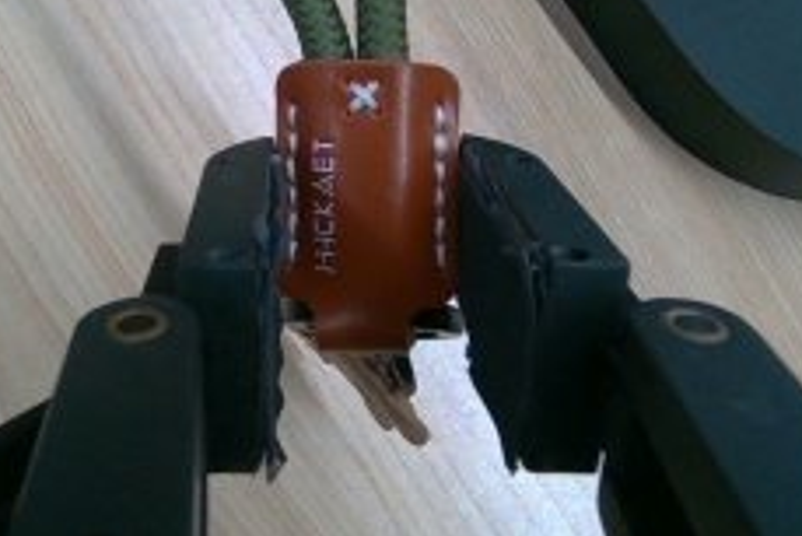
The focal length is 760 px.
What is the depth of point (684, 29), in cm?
23.4
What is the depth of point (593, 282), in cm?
7.4
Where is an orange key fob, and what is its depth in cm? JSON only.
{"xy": [369, 113], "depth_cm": 9.5}
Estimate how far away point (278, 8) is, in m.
0.222
